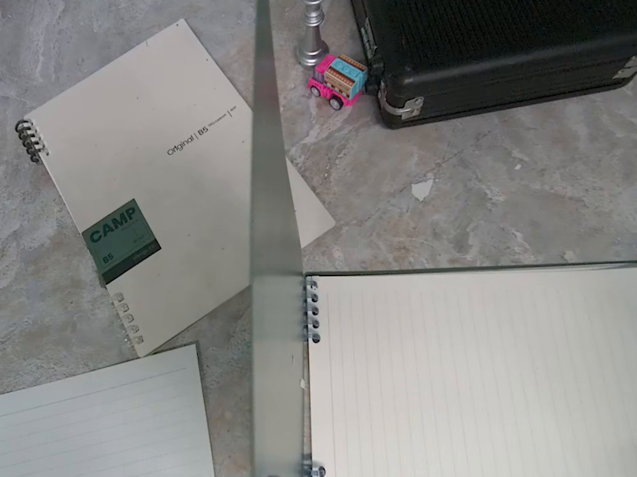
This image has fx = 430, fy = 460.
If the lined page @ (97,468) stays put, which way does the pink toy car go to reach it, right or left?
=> Left
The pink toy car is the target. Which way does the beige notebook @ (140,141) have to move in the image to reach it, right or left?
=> Right
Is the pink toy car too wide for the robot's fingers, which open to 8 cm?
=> No
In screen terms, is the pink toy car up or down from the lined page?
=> Up
